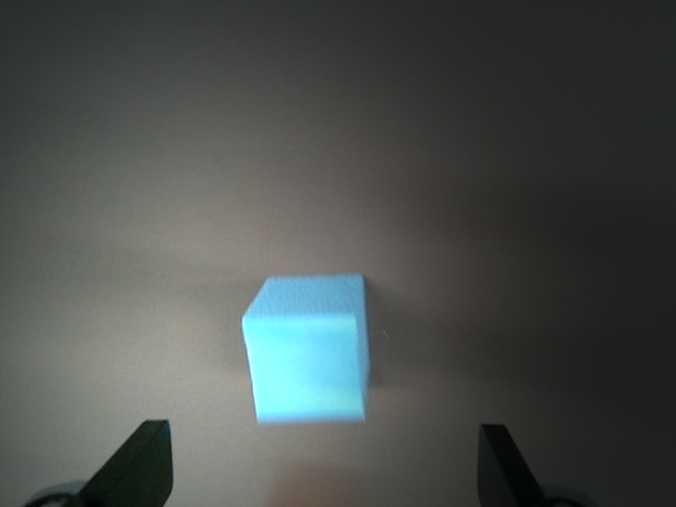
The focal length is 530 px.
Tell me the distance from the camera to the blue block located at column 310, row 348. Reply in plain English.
258 mm, roughly.
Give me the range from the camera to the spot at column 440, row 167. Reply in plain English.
That's 302 mm.
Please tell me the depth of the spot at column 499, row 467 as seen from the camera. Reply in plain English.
About 124 mm.
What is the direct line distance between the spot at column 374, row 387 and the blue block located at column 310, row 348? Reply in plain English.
It's about 108 mm.
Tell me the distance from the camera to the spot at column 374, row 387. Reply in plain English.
The camera is 350 mm from the spot at column 374, row 387.
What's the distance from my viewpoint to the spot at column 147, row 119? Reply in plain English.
Looks like 311 mm.
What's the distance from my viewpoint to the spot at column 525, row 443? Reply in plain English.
Estimated at 352 mm.
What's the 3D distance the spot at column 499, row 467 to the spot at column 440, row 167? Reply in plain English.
roughly 207 mm
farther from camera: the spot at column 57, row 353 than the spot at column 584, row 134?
yes
